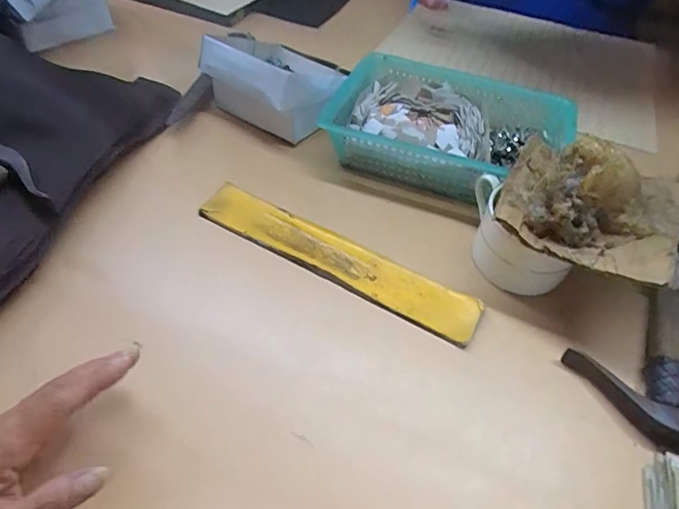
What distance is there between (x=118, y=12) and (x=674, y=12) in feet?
5.81

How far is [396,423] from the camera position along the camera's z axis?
0.32 meters

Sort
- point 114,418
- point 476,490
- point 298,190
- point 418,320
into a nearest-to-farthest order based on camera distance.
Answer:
point 476,490, point 114,418, point 418,320, point 298,190

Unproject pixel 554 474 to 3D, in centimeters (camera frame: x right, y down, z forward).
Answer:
(14.3, 14.6, 29.8)

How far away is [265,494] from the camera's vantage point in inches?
11.23

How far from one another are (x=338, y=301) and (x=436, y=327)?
8.6cm

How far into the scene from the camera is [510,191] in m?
0.36

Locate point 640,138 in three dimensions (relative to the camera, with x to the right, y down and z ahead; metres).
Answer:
(0.370, -0.142, 0.553)

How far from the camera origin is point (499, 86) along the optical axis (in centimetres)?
50.4

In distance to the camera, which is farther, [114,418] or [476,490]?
[114,418]

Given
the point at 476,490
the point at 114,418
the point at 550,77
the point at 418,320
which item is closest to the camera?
the point at 476,490

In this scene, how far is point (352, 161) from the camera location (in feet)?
1.56

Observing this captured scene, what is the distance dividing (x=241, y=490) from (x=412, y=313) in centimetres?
18.1

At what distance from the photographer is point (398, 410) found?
0.32m

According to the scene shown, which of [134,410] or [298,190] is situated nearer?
[134,410]

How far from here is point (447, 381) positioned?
338 millimetres

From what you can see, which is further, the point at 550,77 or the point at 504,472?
the point at 550,77

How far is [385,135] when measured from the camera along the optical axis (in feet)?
1.42

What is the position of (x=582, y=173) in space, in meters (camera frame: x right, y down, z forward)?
(0.172, -0.057, 0.319)

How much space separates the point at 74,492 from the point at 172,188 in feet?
0.98

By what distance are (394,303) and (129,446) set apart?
0.725ft

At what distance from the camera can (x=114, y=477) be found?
289 mm

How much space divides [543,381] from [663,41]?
97.0 cm
